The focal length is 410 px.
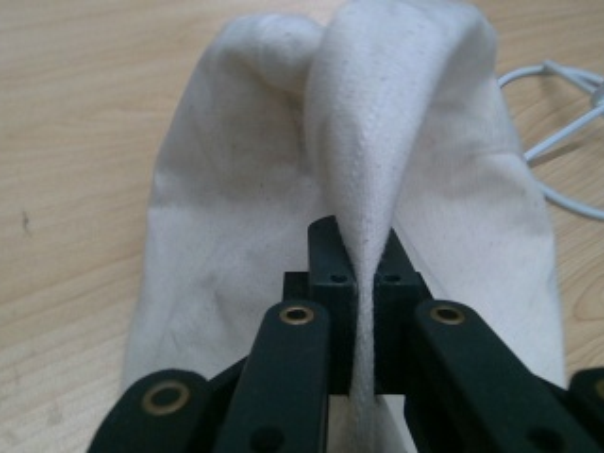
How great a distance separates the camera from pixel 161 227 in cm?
18.9

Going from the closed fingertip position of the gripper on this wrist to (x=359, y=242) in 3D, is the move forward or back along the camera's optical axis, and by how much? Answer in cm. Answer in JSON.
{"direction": "back", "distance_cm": 2.2}

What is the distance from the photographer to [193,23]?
0.304 m

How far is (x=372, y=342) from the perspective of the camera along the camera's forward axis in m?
0.082

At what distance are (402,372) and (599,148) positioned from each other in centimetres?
28.1

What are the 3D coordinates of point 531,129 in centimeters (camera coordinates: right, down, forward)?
(15.9, -6.7, 28.1)

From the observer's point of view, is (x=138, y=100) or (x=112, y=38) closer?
(x=138, y=100)

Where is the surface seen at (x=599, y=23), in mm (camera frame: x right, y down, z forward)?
(262, -179, 356)

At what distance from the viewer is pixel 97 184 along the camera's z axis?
22.7cm

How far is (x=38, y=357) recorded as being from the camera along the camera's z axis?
0.589 ft

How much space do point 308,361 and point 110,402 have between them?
14.9cm

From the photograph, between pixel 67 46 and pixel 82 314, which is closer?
pixel 82 314

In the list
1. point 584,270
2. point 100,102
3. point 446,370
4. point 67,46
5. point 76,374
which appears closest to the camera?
point 446,370

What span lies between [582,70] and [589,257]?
169mm

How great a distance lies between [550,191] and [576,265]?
0.154 ft

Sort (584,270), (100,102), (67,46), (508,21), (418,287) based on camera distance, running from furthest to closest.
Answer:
1. (508,21)
2. (67,46)
3. (100,102)
4. (584,270)
5. (418,287)

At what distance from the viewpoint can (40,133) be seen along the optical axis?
241 mm

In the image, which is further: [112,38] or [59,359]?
[112,38]

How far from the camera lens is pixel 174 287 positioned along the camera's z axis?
0.183 metres

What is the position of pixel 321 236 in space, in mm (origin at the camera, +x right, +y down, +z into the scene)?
(5, 3, 105)

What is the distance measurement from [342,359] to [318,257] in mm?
22

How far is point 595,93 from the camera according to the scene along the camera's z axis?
254 millimetres

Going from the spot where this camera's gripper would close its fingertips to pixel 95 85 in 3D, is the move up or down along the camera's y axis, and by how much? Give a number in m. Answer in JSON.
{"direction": "up", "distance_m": 0.098}

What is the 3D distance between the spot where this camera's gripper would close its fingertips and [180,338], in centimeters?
9.8

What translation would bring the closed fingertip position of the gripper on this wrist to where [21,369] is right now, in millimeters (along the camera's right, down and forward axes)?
(-132, 54, 63)

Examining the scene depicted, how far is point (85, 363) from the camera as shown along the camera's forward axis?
0.180 metres

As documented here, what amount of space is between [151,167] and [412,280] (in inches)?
7.58
